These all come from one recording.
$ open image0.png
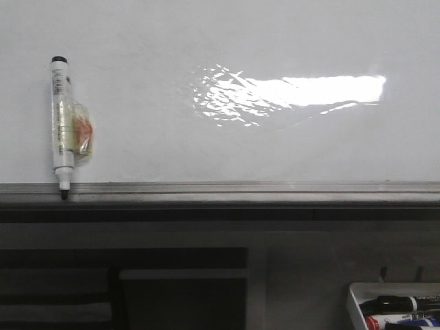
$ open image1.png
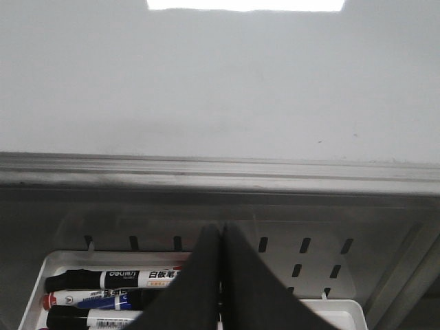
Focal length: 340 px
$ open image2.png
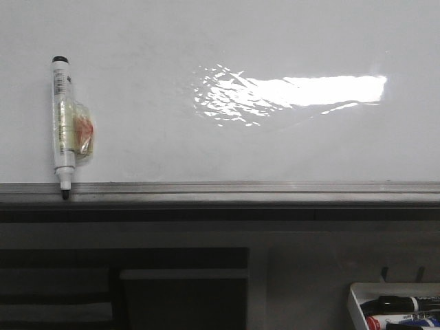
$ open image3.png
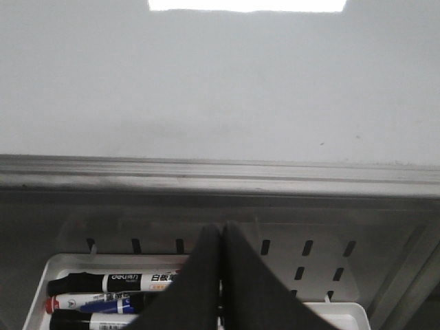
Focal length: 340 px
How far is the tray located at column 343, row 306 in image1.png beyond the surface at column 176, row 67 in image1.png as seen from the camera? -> Around 166mm deeper.
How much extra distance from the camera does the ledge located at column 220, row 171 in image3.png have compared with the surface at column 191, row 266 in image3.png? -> About 111mm.
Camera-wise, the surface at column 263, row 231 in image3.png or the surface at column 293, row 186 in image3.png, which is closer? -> That's the surface at column 293, row 186 in image3.png.
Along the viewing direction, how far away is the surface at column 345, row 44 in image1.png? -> Roughly 206mm from the viewpoint.
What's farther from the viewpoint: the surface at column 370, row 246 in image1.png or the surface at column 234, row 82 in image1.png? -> It would be the surface at column 370, row 246 in image1.png.
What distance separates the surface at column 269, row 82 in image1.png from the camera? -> It's about 201mm away.
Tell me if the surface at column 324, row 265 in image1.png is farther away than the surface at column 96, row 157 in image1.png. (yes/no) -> Yes
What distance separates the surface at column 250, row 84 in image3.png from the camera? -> Approximately 201mm.
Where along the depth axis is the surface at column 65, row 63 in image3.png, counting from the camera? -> Roughly 198mm from the viewpoint.
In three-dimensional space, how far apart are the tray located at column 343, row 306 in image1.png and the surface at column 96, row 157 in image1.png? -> approx 311mm
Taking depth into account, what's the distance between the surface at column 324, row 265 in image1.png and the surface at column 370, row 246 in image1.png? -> ~49mm
